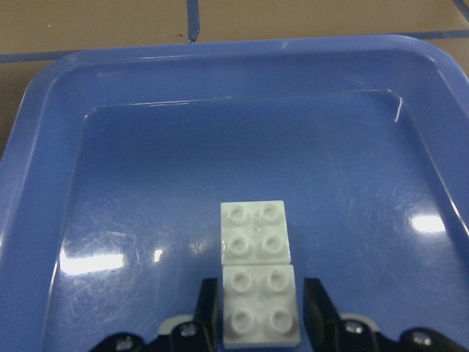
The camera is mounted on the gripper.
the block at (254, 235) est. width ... 3 centimetres
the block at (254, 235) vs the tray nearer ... The block
